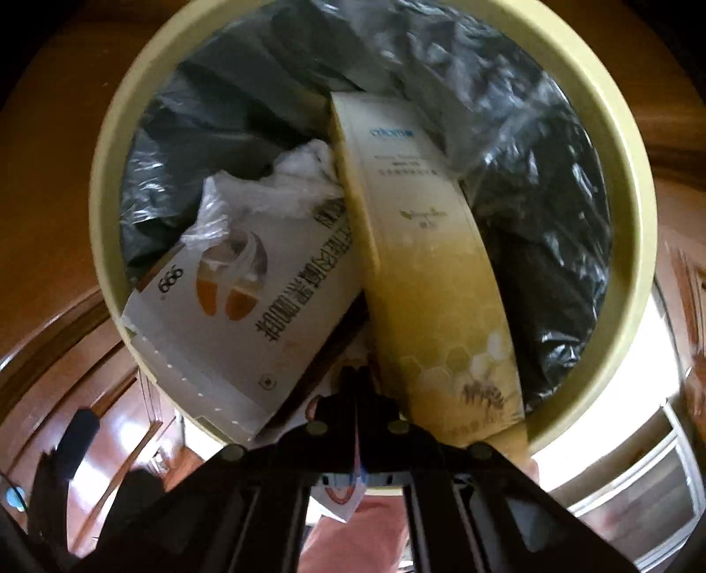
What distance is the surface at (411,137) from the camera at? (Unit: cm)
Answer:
Around 10.7 cm
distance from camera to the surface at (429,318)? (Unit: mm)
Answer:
Around 101 mm
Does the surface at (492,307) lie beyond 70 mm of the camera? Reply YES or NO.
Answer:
YES
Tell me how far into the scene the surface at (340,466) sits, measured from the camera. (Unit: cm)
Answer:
Around 6.4 cm
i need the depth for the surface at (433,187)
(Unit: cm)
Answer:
Around 10.7 cm
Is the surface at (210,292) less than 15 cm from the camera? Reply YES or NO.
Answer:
YES
